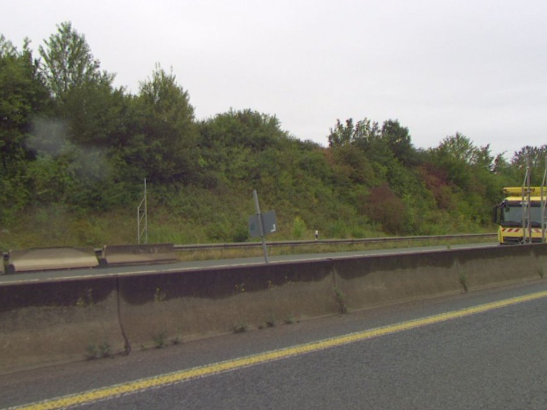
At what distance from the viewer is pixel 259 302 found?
8.16 m

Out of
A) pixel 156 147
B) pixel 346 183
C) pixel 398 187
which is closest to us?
pixel 156 147

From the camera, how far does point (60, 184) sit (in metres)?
33.4

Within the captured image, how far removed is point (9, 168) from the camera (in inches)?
1275

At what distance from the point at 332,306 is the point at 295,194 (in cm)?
4096

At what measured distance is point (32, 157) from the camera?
3432cm

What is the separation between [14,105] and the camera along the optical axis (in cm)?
3125

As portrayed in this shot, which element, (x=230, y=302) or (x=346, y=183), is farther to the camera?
(x=346, y=183)

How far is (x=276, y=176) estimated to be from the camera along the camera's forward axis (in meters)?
49.8

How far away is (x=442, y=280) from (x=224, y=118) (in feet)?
136

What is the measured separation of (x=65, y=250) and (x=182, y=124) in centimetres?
1754

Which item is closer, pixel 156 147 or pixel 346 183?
pixel 156 147

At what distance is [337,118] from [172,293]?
5691cm

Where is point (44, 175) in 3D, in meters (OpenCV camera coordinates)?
(-12.60, -1.58, 32.40)

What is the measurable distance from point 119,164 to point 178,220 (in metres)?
5.02

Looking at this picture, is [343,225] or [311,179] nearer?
[343,225]

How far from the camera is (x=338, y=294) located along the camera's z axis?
30.9 ft

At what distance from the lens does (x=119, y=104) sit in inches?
1518

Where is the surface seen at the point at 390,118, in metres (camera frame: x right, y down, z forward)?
(12.20, -8.85, 68.27)

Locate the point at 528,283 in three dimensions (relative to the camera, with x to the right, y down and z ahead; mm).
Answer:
(5225, 1570, 13774)

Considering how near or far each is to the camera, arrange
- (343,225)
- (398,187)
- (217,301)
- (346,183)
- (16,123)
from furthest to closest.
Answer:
(398,187), (346,183), (343,225), (16,123), (217,301)

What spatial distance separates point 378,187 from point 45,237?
3241 cm

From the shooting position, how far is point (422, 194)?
64.1m
